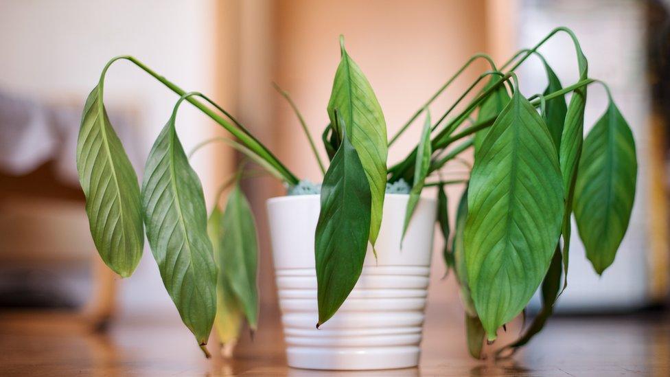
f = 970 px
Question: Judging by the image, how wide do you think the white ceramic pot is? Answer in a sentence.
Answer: The estimated width of the white ceramic pot is 0.129 meters.

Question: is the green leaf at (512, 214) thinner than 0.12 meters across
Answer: yes

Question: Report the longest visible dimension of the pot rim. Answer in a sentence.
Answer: In real life, the pot rim is about 0.131 meters long.

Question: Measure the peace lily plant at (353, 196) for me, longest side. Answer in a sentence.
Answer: The object referred to as the peace lily plant at (353, 196) is roughly 0.387 meters long.

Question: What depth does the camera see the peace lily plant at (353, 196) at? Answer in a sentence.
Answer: Relative to the camera, the peace lily plant at (353, 196) sits at a depth of 0.651 meters.

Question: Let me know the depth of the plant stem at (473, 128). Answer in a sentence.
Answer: The plant stem at (473, 128) sits 0.749 meters from the camera.

